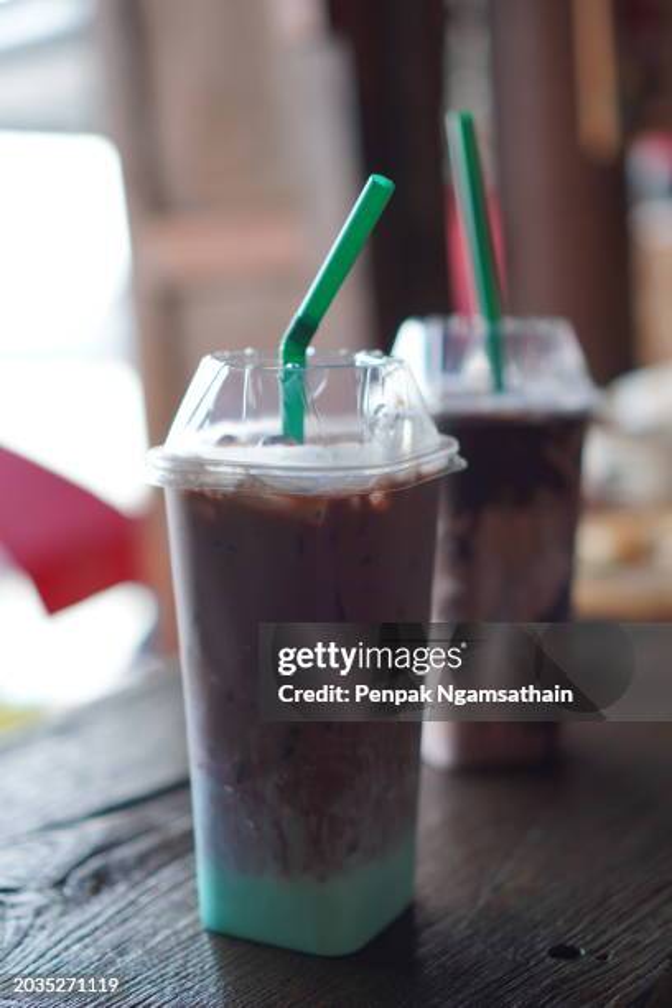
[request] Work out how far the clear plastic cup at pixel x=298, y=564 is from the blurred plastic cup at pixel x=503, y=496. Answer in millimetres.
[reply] 165 millimetres
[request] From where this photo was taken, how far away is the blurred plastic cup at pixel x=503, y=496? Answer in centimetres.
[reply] 67.8 centimetres
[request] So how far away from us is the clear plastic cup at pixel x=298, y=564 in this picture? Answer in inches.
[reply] 21.0 inches
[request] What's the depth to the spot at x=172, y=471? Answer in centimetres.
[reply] 54.3 centimetres
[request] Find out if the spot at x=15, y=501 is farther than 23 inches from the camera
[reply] Yes
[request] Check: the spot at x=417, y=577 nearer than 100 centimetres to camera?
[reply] Yes
